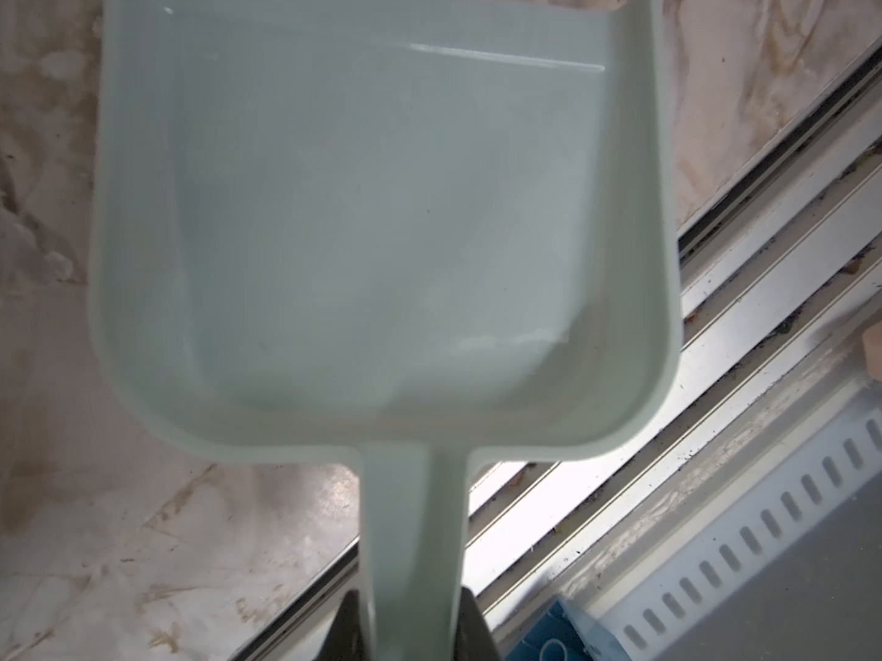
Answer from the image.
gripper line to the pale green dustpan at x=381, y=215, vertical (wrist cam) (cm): 7.6 up
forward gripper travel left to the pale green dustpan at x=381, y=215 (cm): 4.6
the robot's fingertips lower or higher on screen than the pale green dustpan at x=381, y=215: lower
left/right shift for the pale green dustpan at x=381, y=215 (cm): 0.4 left
